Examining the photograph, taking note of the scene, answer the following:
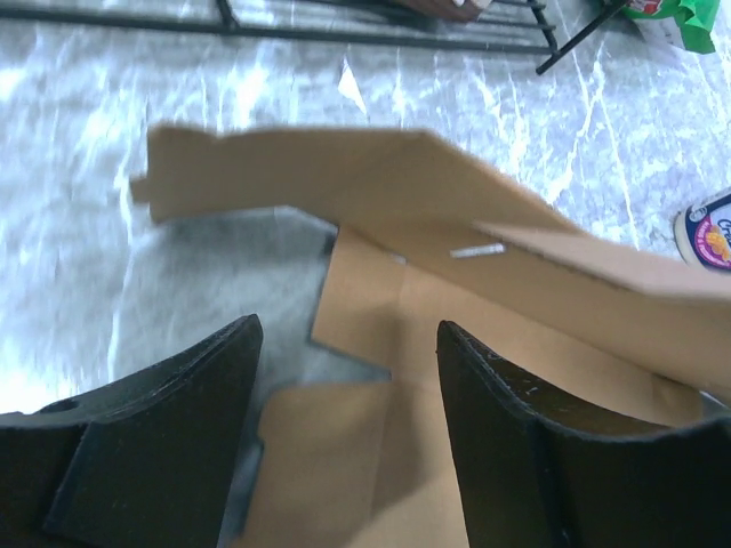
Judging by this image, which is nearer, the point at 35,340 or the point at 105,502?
the point at 105,502

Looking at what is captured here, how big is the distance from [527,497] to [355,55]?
206 mm

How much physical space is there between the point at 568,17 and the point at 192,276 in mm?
343

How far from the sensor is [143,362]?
0.136 meters

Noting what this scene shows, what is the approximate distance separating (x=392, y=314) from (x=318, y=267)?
0.036 meters

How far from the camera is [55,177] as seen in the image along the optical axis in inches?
5.42

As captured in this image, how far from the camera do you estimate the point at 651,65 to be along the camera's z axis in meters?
0.388

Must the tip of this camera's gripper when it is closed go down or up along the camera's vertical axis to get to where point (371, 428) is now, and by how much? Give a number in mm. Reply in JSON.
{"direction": "down", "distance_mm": 39}

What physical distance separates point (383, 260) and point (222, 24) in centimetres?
11.0

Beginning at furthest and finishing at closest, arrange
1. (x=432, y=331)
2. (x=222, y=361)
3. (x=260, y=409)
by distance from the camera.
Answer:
(x=432, y=331) > (x=260, y=409) > (x=222, y=361)

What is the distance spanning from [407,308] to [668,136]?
0.320m

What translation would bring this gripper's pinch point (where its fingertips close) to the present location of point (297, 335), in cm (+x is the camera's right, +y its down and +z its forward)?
(-1.8, 0.3, 1.3)

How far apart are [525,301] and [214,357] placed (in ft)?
0.445

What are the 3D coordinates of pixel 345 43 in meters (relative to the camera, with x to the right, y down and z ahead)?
(-0.009, -0.112, 0.213)

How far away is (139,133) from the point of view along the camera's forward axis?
0.154m

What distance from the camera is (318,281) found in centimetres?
17.2

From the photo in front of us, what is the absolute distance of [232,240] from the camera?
0.160 m

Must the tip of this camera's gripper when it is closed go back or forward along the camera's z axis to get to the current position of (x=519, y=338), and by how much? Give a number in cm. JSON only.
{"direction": "forward", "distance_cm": 6.3}

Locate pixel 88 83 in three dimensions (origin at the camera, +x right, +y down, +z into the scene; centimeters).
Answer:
(-9.4, -6.6, 15.0)

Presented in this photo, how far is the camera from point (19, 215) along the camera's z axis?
131 millimetres

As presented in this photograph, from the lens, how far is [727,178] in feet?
1.314

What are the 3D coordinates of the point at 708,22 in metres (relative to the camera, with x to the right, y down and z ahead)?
(0.279, -0.206, 0.359)

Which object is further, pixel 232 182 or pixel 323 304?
pixel 323 304

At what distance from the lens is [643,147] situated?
33.6 cm

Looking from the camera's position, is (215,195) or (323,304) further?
(323,304)

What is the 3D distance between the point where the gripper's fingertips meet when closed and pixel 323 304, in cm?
2.3

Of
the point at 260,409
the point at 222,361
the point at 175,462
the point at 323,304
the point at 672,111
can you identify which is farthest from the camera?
the point at 672,111
